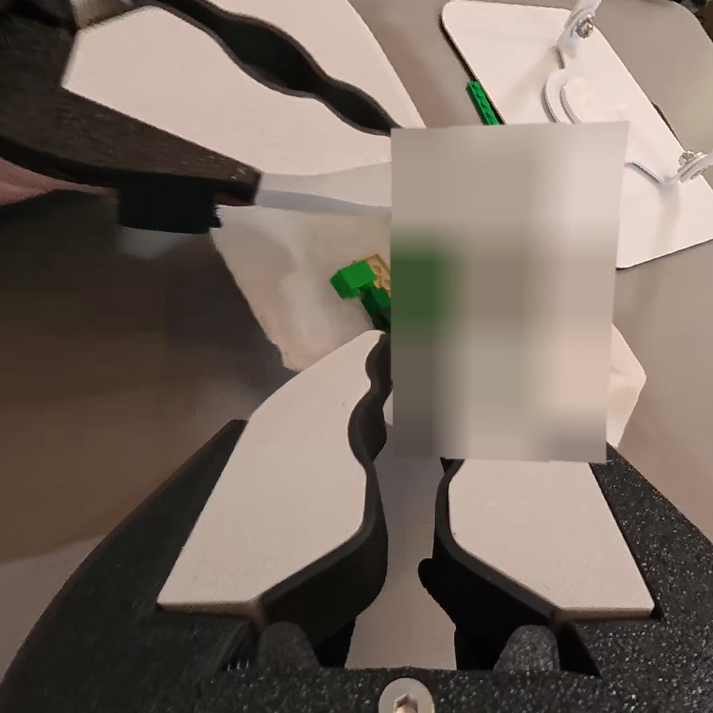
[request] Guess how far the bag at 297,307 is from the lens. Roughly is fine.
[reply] It's roughly 18 centimeters from the lens.
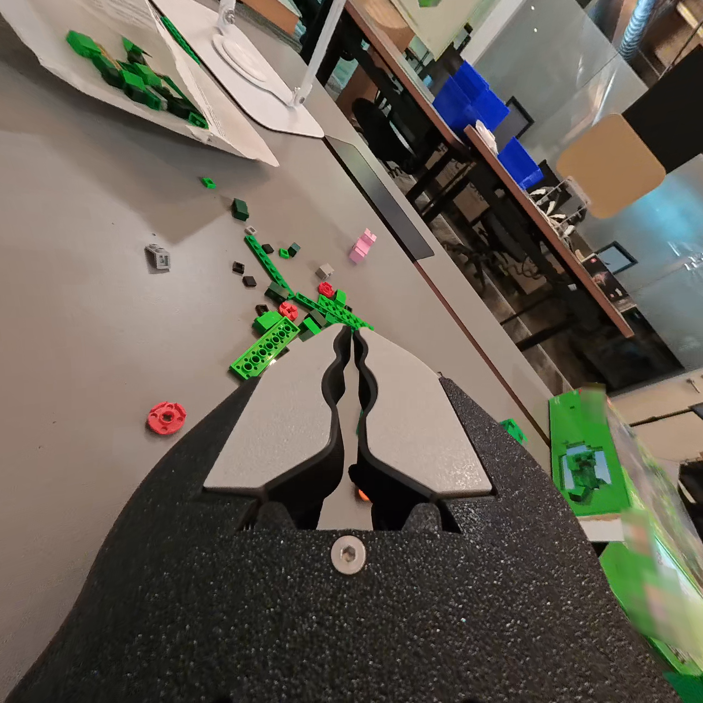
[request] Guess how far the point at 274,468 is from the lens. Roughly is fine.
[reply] It's roughly 7 centimeters from the lens.
